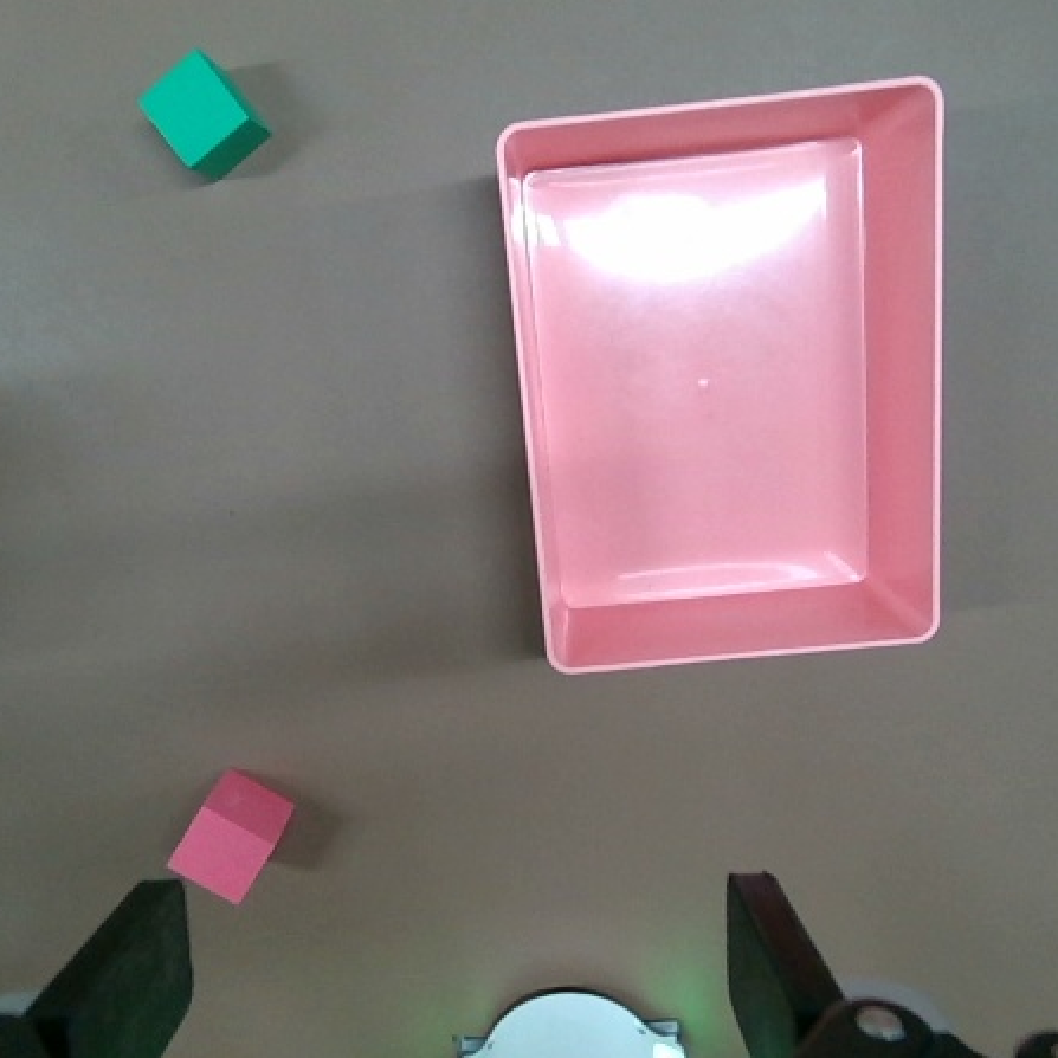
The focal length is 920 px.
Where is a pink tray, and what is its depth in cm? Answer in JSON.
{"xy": [727, 261], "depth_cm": 60.3}
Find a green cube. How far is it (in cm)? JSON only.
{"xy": [195, 107], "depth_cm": 54.3}
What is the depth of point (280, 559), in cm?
66.6
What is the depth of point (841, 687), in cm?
67.7
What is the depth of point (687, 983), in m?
0.75
